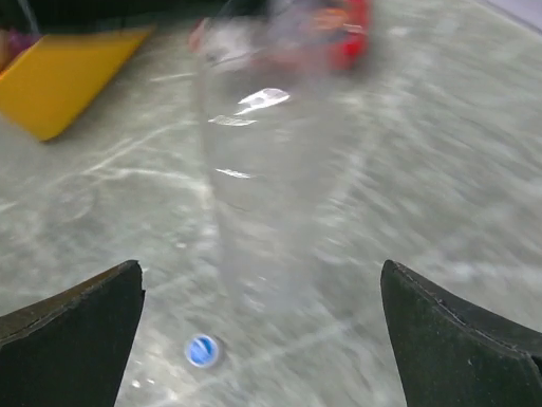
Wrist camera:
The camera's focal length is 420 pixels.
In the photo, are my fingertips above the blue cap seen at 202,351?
yes
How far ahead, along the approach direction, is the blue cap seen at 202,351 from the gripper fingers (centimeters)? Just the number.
7.1
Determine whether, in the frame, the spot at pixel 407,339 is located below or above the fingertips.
below
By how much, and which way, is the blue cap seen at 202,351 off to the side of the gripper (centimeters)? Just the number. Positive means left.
+6.3
